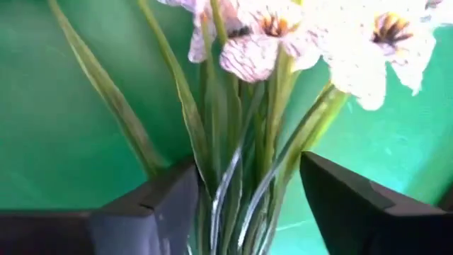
**what's the side-to-side gap from the fingers to the bundled green stems @ <233, 178>
I need it in centimetres.**
0.7 cm left or so.

